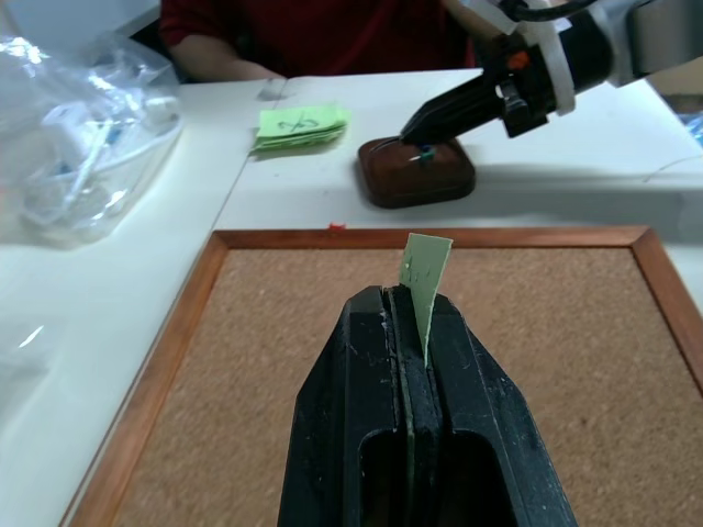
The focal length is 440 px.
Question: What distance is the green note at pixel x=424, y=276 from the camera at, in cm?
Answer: 8.1 cm.

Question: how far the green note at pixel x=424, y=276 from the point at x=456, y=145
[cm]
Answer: 31.3 cm.

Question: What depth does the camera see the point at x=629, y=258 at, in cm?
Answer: 26.3 cm.

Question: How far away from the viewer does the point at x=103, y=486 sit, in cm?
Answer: 19.6 cm.

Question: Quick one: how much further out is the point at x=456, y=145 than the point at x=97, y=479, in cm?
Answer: 16.9 cm.

